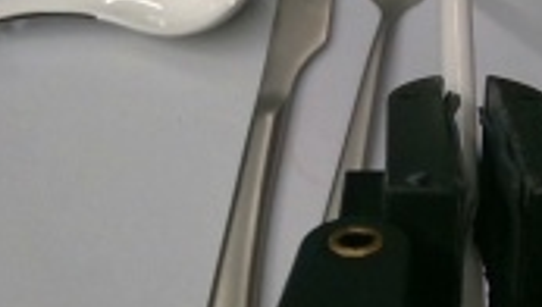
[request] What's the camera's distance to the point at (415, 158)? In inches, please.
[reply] 3.1
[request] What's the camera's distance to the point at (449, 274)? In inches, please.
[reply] 2.9
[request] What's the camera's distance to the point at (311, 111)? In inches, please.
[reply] 9.0
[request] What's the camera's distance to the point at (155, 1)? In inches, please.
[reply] 10.4
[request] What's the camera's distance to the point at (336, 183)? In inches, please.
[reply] 8.3
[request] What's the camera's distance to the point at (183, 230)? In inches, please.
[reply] 8.8
